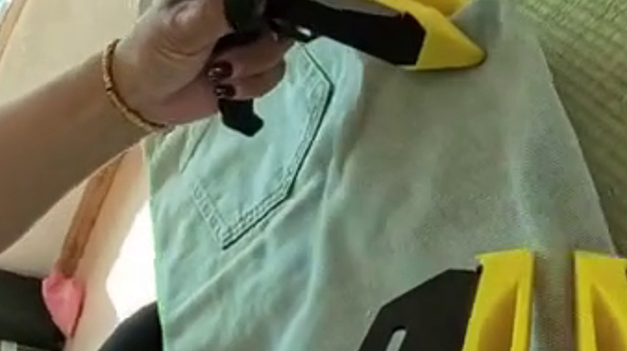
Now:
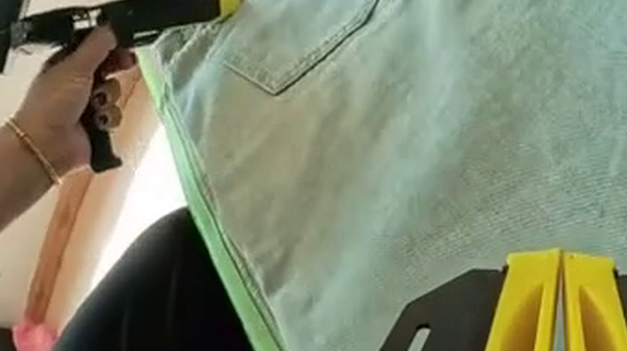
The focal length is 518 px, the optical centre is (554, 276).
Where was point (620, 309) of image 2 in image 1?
moved
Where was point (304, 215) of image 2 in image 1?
out of view
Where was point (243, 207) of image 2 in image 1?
out of view
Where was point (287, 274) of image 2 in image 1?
out of view
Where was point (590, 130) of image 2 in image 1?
out of view
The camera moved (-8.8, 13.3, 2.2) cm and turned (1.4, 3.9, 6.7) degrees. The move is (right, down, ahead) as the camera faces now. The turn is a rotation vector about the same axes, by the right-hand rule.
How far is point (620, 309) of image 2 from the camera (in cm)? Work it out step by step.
Match in image 1: it moved, so can't triangulate
Depth by eye ≈ 10.1 cm
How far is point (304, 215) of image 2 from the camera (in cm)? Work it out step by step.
Match in image 1: out of view, so can't triangulate
Depth by eye ≈ 24.6 cm
